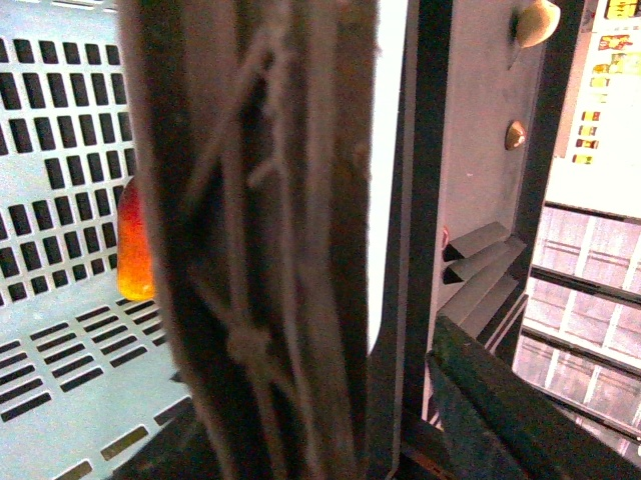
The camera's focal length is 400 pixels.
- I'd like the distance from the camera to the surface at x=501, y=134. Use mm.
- 1007 millimeters
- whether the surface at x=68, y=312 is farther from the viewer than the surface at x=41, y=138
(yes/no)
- yes
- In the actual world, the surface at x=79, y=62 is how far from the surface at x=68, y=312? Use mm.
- 184 millimeters
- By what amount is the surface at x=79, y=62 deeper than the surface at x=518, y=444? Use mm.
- 205 millimeters
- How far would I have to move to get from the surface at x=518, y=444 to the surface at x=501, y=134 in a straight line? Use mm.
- 1079 millimeters
